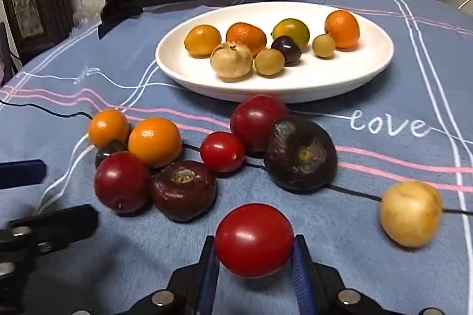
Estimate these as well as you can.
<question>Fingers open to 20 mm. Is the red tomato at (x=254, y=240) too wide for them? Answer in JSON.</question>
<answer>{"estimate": true}</answer>
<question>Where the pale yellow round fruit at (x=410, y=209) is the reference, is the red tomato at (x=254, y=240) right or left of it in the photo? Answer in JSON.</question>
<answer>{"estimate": "left"}</answer>
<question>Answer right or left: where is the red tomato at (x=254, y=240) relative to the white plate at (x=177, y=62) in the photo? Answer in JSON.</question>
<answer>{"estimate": "right"}</answer>
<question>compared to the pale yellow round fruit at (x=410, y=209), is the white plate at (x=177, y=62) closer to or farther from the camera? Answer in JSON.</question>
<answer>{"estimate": "farther"}</answer>
